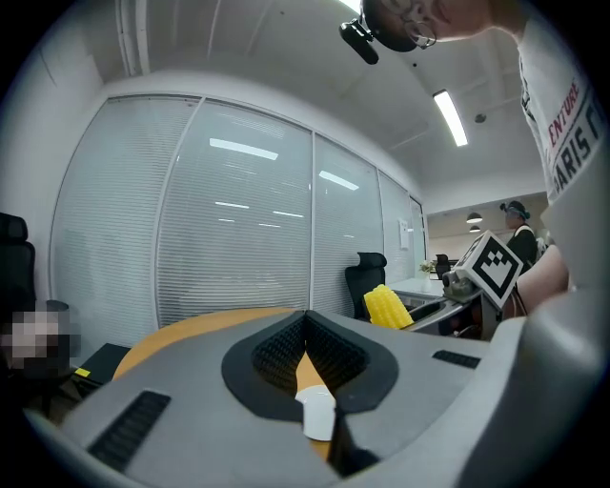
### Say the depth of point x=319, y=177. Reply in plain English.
The photo places point x=319, y=177 at a depth of 1.23 m.

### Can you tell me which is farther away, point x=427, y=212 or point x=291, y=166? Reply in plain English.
Of point x=427, y=212 and point x=291, y=166, the one farther from the camera is point x=427, y=212.

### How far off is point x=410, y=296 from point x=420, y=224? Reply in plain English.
distance from point x=420, y=224 to point x=410, y=296 is roughly 2.26 m

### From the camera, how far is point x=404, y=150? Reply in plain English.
The camera sees point x=404, y=150 at a depth of 2.41 m.

